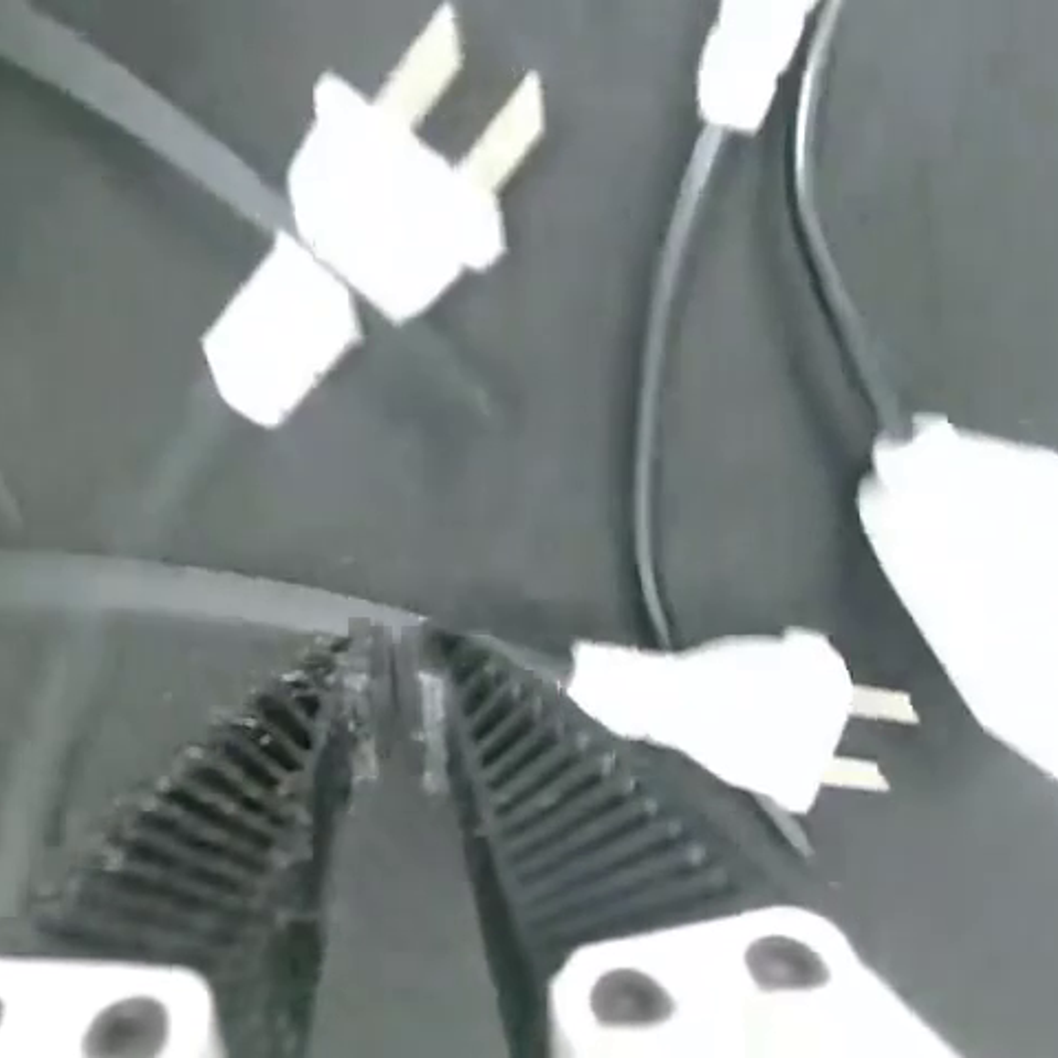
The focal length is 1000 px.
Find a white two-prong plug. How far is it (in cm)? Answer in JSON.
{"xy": [393, 219], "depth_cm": 13.0}
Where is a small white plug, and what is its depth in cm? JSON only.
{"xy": [746, 54], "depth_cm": 13.0}
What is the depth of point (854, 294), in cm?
14.3
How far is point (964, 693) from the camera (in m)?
0.15
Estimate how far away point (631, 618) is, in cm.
15.4
